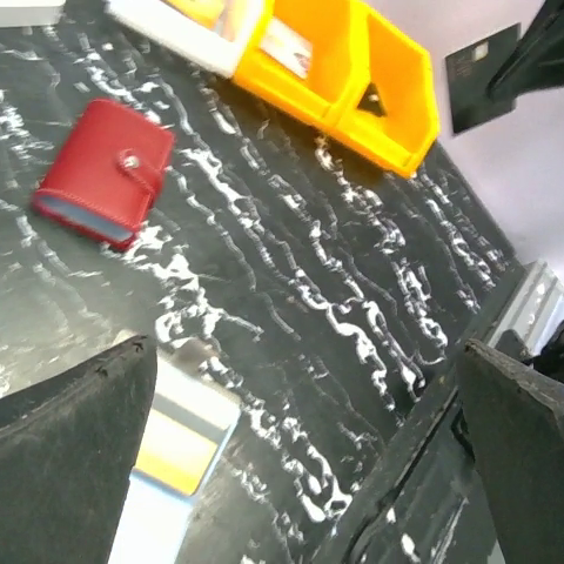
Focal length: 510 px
The remaining forward travel before the fingers are even with the card holder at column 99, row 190 is 20.1 centimetres.
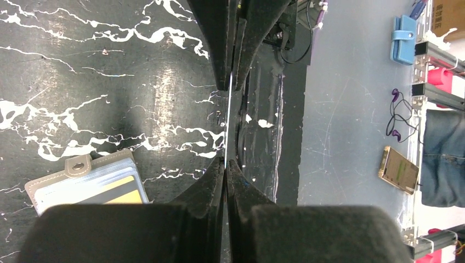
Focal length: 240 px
The remaining forward travel before the fingers are even with the card holder at column 101, row 181 is 3.8 centimetres.
